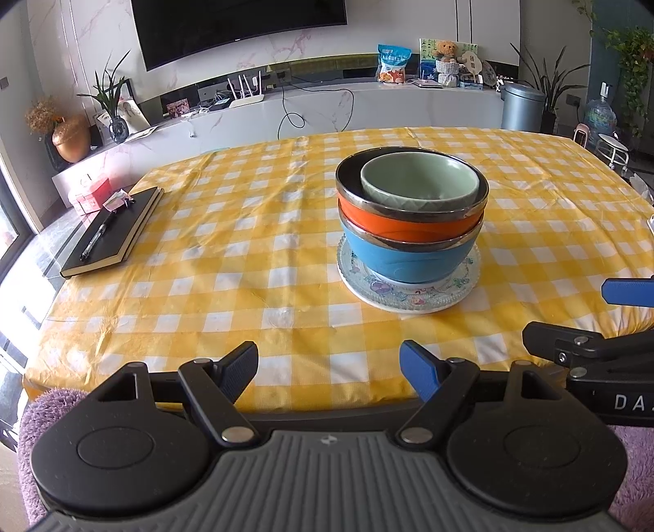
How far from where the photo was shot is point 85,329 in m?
0.302

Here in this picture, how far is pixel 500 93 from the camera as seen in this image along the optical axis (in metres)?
1.379

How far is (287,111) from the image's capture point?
150.6 cm

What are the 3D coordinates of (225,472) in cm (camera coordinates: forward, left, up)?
(4.7, 2.0, -3.8)

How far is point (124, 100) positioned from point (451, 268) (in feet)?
7.216

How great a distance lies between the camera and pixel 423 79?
1.556m

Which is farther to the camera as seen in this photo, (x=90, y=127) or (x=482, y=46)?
(x=90, y=127)

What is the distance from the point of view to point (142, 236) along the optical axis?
430mm

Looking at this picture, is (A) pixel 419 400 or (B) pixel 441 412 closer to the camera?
(B) pixel 441 412

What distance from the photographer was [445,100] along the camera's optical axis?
4.812 feet

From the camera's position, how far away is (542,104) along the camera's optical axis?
1.207 m

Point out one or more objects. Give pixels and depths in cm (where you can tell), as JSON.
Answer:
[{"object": "blue bowl", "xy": [405, 260], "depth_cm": 23.0}, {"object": "patterned glass plate", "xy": [409, 293]}, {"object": "green bowl", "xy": [419, 182], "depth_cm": 27.1}, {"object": "pink box", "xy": [92, 197], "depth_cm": 147.1}, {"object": "pen", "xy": [102, 229], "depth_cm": 42.1}, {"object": "orange bowl", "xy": [409, 223], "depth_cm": 20.8}]

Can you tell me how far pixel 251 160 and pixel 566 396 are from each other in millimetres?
626

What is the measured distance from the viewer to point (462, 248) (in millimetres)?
228

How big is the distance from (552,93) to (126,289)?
7.830ft

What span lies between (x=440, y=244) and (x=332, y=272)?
0.140 meters

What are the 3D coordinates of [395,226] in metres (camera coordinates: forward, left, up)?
(0.212, -0.048, 0.034)

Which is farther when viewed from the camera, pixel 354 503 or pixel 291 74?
pixel 291 74
